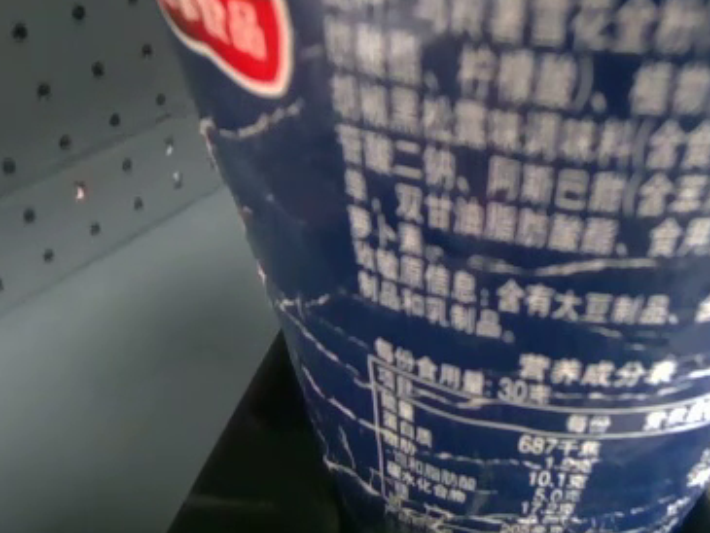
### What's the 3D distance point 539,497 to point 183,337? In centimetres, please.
The Euclidean distance from point 539,497 to point 183,337 measures 23.1 cm.

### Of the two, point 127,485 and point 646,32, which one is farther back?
Between point 127,485 and point 646,32, the one lying at greater depth is point 127,485.

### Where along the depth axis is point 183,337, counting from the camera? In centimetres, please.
From the viewpoint of this photo, point 183,337 is 27.1 cm away.

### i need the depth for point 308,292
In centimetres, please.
The camera's distance to point 308,292 comes out to 5.2 cm.

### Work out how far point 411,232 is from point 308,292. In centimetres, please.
Point 411,232 and point 308,292 are 1.3 cm apart.

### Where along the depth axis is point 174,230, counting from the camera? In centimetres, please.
Seen from the camera, point 174,230 lies at a depth of 31.1 cm.

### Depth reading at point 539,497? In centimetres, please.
From where the picture was taken, point 539,497 is about 5.7 cm away.

